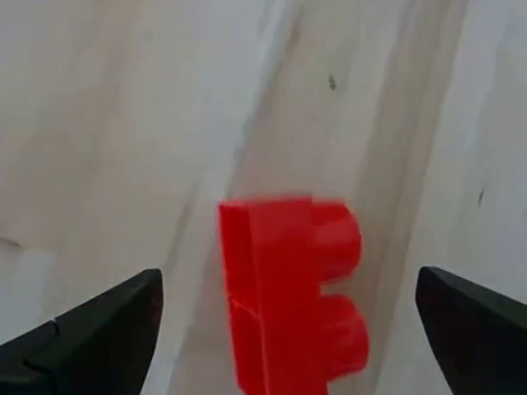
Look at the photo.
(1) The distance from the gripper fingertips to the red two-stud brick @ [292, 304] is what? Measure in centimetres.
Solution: 0.6 centimetres.
